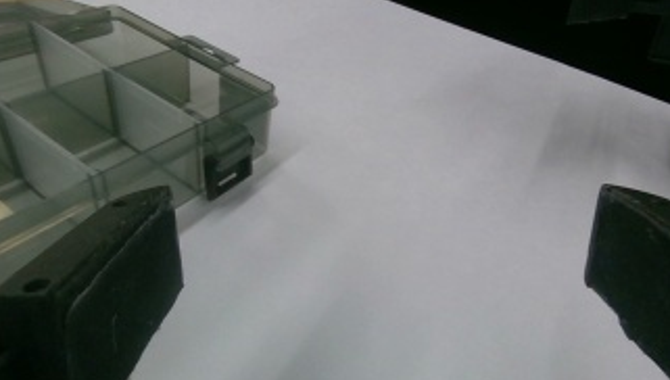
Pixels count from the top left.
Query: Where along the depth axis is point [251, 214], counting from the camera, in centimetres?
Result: 21.2 centimetres
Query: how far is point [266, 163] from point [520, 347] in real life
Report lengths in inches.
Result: 5.8 inches
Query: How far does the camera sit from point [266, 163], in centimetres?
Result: 24.1 centimetres
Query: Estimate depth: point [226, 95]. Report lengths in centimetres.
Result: 24.0 centimetres
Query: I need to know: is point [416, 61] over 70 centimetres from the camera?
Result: no
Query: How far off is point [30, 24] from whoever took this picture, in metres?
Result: 0.229 metres
